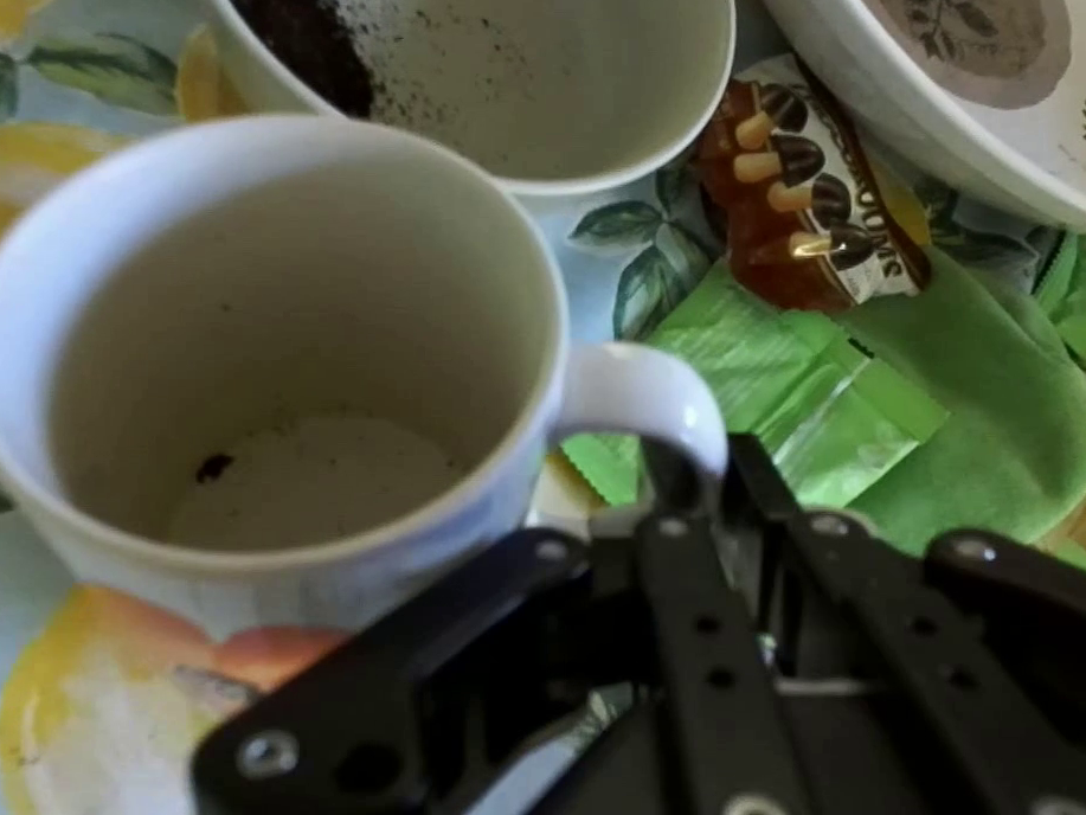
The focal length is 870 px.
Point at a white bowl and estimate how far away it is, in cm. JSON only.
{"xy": [548, 64], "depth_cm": 27.6}
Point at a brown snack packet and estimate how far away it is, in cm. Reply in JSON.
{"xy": [822, 254], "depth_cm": 28.6}
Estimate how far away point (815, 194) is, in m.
0.290
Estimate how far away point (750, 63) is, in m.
0.322
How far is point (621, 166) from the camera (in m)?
0.216
